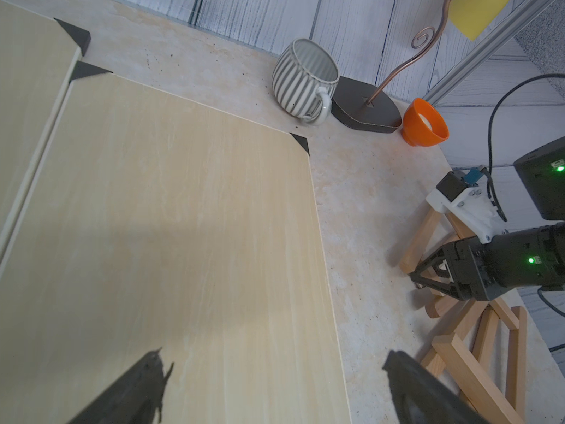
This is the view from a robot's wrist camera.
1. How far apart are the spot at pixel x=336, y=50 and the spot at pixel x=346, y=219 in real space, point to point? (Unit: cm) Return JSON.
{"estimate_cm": 37.5}
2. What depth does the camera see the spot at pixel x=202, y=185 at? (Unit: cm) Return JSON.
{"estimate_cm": 26.9}
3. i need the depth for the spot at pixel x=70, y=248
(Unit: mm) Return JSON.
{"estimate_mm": 182}
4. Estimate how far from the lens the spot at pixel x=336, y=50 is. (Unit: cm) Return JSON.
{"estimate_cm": 53.3}
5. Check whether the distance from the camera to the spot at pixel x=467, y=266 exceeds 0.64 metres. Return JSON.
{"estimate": false}
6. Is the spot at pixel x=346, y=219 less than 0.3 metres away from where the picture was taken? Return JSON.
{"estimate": false}
